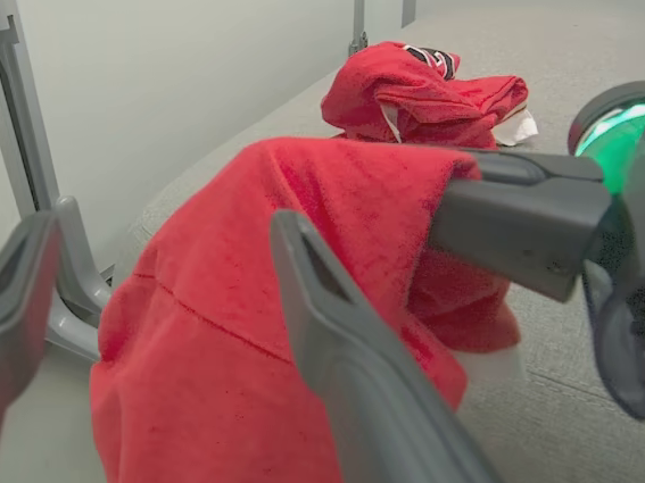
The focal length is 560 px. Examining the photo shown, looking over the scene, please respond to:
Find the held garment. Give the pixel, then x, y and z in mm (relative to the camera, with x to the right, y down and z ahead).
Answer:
[238, 364], at (-22, 33, 152)

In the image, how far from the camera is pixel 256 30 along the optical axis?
1.089 metres

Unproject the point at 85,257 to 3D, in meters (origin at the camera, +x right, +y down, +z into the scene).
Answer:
(-0.353, 0.028, 0.798)

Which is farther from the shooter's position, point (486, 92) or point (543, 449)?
point (486, 92)

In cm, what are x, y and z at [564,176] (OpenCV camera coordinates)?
(5.6, -1.6, 14.9)

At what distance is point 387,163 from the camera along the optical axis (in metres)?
0.150

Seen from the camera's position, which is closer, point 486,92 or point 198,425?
point 198,425

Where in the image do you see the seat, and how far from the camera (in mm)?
[588, 479], 355 mm

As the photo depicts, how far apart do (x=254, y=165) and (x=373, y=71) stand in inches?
11.33

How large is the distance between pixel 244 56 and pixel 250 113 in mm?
127

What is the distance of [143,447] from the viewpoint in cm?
15.4

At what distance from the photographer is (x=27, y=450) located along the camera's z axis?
67.3 centimetres

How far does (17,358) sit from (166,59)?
34.28 inches

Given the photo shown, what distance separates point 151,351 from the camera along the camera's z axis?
16.1 centimetres

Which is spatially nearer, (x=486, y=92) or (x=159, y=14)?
(x=486, y=92)

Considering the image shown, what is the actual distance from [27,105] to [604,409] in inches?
25.56

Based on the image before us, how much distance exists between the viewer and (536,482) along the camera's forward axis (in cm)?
36.7

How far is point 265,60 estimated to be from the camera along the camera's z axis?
3.764 ft

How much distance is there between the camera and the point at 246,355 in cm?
15.2
